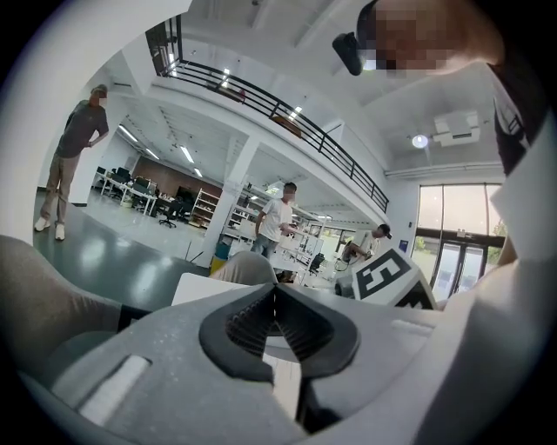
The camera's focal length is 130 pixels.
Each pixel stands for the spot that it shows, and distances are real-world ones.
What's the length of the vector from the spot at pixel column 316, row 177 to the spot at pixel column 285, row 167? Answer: 0.93 m.
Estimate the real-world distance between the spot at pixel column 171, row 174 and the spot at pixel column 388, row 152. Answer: 9.83 m.
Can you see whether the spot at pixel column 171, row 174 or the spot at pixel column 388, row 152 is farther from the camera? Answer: The spot at pixel column 171, row 174.
